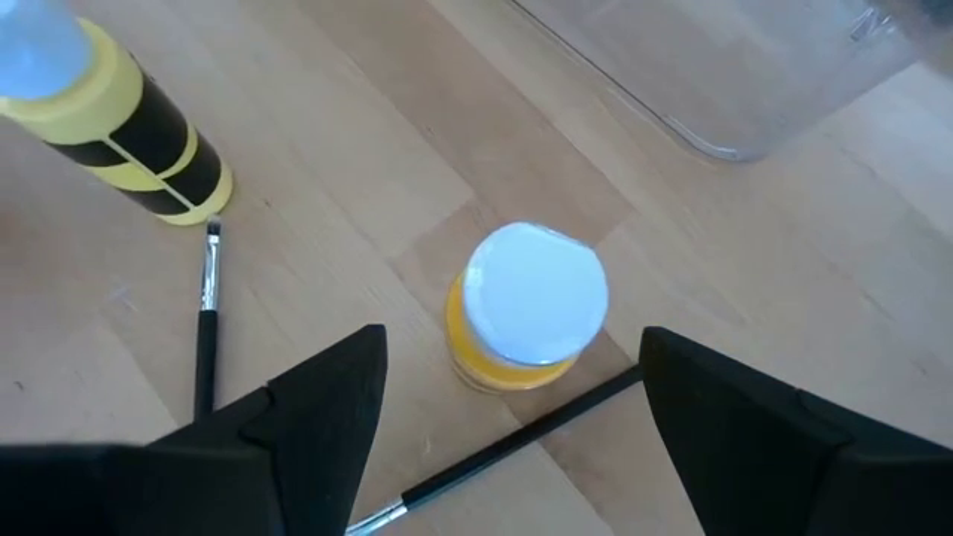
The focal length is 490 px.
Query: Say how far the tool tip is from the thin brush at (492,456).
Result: I'd put it at 7.6 cm.
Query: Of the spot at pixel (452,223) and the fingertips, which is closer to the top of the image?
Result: The spot at pixel (452,223) is closer to the top edge than the fingertips.
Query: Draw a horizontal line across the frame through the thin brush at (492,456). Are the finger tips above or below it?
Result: In the frame, the finger tips are above the thin brush at (492,456).
